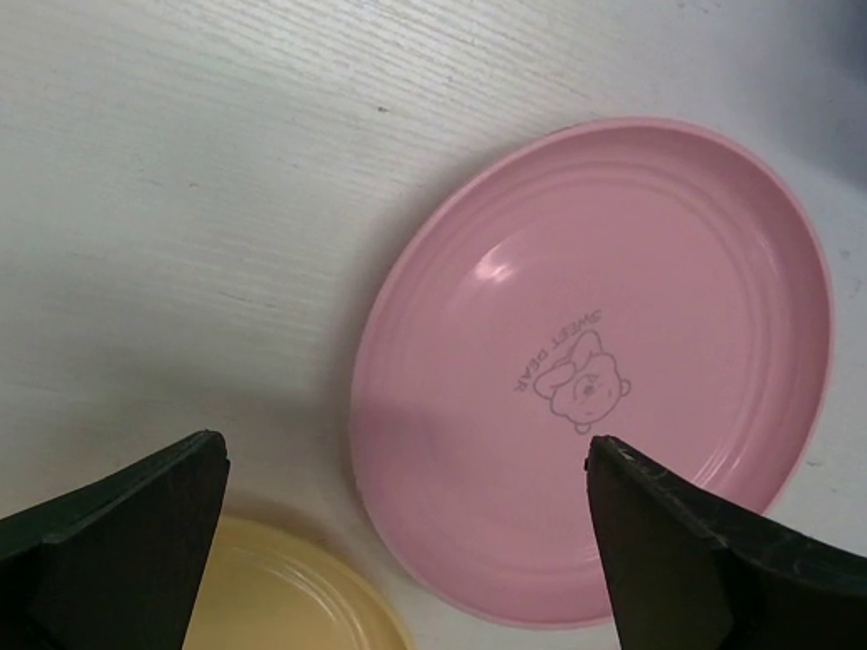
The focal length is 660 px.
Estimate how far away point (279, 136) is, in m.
0.211
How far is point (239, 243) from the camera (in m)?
0.217
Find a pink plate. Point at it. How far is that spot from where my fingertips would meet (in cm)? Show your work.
Where the fingertips would meet: at (403, 449), depth ≈ 14.9 cm
Pink plate: at (623, 281), depth ≈ 25.5 cm
Forward = object depth − fingertip depth = 25.5 − 14.9 = 10.6 cm
Right of the fingertips ≈ 8.2 cm
Down from the fingertips ≈ -5.3 cm
Total distance = √(forward² + right² + down²) = √(10.6² + 8.2² + (-5.3)²) = 14.4 cm
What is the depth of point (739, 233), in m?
0.254
